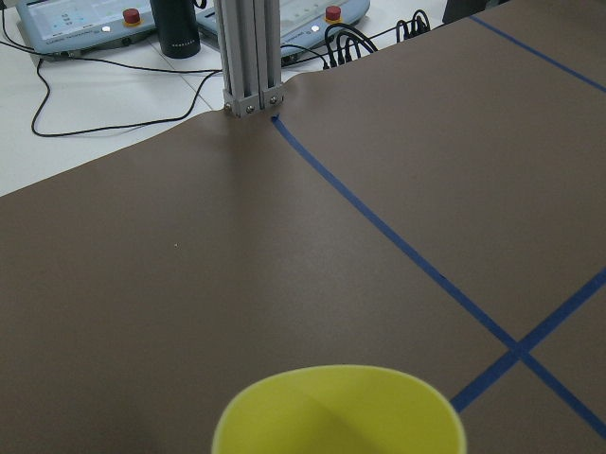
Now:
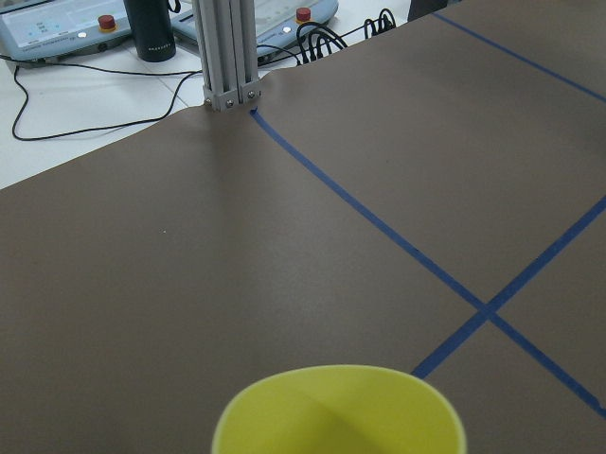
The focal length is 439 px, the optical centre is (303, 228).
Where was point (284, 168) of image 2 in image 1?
[304, 181]
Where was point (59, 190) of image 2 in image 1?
[71, 195]
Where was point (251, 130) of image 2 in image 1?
[271, 138]
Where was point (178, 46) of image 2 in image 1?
[203, 43]
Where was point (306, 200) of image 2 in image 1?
[325, 216]
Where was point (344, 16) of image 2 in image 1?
[375, 15]
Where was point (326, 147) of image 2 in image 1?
[349, 159]
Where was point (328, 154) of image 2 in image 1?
[350, 167]
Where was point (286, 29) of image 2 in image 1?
[314, 28]
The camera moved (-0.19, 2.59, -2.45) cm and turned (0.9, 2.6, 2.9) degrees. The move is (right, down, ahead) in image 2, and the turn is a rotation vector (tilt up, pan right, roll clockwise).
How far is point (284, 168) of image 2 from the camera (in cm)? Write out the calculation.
Same point in image 1: (304, 181)
Lens distortion: small
Without the rotation = (304, 181) rotated by (-0.9, -2.6, -2.9) degrees = (282, 188)
Parallax in y = 188 - 168 = 20 px
Pixels from centre = 188 - 228 = -40 px
Depth = (focal length · move down - pixels from centre · move ahead) / parallax = (439 · 2.59 - (-40) · (-2.45)) / 20 = (1137.01 - 98) / 20 = 1039.01 / 20 = 52.0 cm
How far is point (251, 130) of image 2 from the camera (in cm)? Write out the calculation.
Same point in image 1: (271, 138)
Lens distortion: small
Without the rotation = (271, 138) rotated by (-0.9, -2.6, -2.9) degrees = (247, 147)
Parallax in y = 147 - 130 = 17 px
Pixels from centre = 147 - 228 = -81 px
Depth = (focal length · move down - pixels from centre · move ahead) / parallax = (439 · 2.59 - (-81) · (-2.45)) / 17 = (1137.01 - 198.45) / 17 = 938.56 / 17 = 55.2 cm
